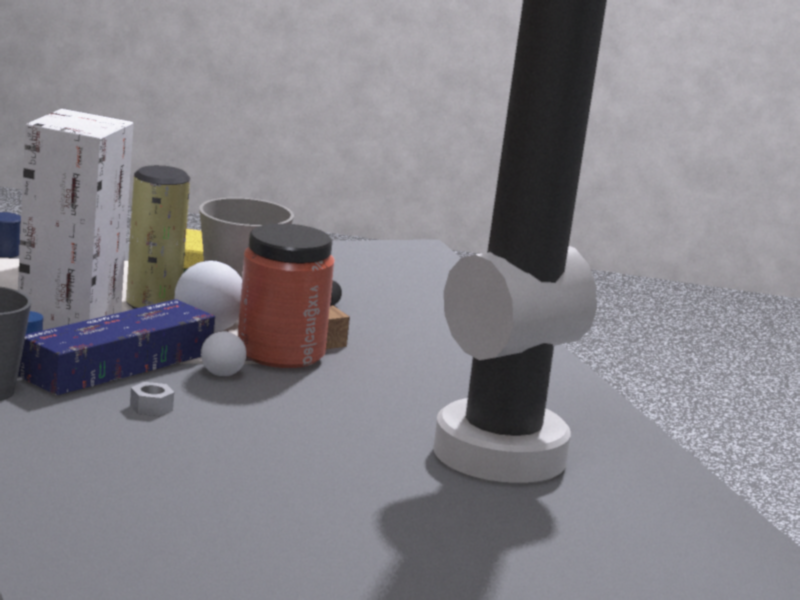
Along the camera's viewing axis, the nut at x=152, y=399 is 1.7m out.
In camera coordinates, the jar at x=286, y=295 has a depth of 1.8m.
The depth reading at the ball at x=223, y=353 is 1.8m.
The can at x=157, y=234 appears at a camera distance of 1.9m.
